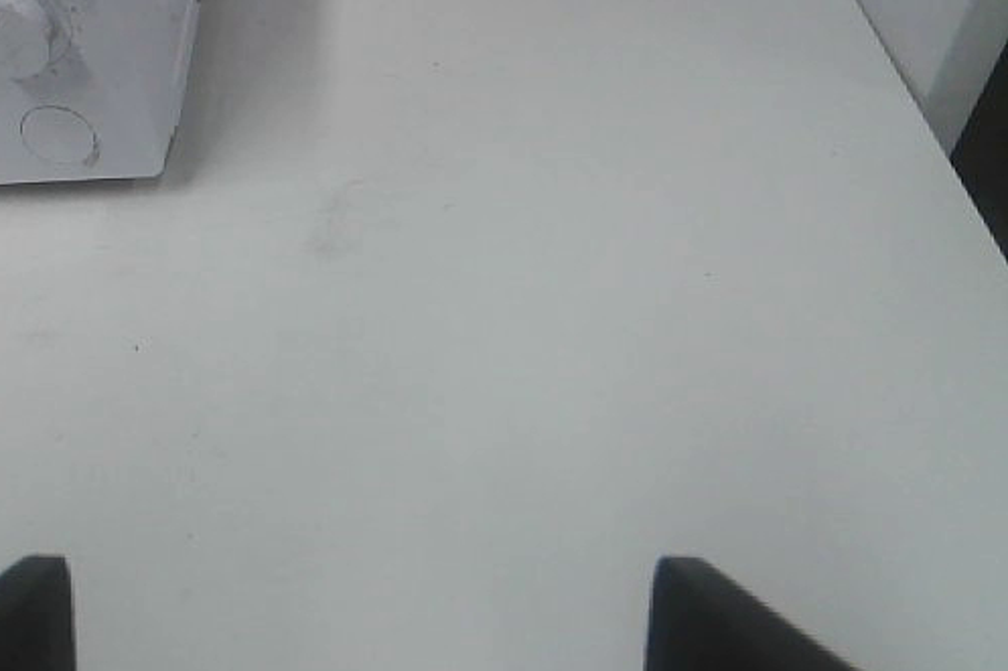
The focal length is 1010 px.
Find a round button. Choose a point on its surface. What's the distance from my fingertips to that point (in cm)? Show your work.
Where the fingertips would meet: at (364, 624), depth ≈ 12.0 cm
Round button: at (59, 136), depth ≈ 49.9 cm
Ahead = object depth − fingertip depth = 49.9 − 12.0 = 37.9 cm
Right of the fingertips ≈ -14.9 cm
Down from the fingertips ≈ -14.2 cm
Straight-line distance = √(ahead² + right² + down²) = √(37.9² + (-14.9)² + (-14.2)²) = 43.1 cm
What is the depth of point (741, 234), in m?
0.49
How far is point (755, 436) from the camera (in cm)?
41.1
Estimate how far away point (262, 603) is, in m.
0.38
